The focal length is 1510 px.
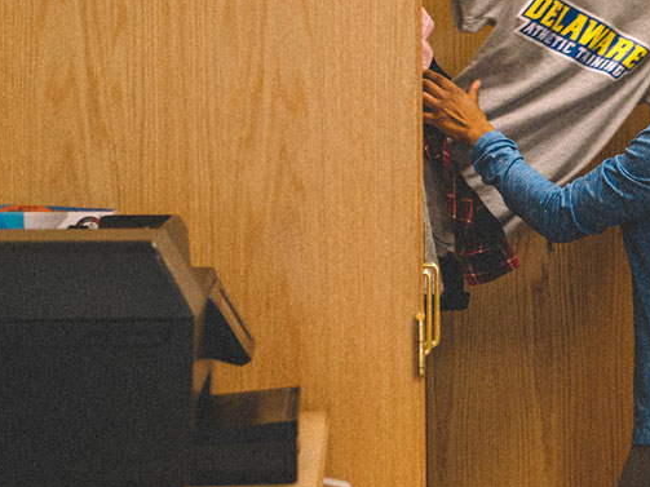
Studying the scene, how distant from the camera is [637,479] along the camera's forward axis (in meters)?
2.33

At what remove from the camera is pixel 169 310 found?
1.44m

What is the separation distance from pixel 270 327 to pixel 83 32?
0.39 metres

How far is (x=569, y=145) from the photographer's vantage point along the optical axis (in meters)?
2.55

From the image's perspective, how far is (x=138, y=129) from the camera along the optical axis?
180cm

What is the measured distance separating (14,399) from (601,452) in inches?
59.9

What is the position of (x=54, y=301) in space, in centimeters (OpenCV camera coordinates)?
(-23, 5, 146)

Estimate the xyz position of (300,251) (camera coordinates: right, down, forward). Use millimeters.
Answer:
(-25, 9, 1801)

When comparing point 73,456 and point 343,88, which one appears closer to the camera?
point 73,456

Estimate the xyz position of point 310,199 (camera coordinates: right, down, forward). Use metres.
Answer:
(-0.01, -0.05, 1.79)

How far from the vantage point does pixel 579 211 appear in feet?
7.43

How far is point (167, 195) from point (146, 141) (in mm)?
66

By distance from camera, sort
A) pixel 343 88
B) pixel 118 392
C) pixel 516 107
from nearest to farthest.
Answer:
pixel 118 392, pixel 343 88, pixel 516 107

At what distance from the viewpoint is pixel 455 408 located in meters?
2.77

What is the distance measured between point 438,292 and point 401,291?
50 cm

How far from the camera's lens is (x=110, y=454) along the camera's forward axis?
1465mm

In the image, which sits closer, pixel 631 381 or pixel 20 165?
pixel 20 165

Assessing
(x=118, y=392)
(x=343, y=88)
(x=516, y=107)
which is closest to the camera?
(x=118, y=392)

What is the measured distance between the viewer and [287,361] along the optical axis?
1822 millimetres

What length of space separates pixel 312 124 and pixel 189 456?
458mm

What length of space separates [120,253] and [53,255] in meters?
0.06

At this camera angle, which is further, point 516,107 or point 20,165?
point 516,107

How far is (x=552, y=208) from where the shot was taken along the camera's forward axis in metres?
2.28
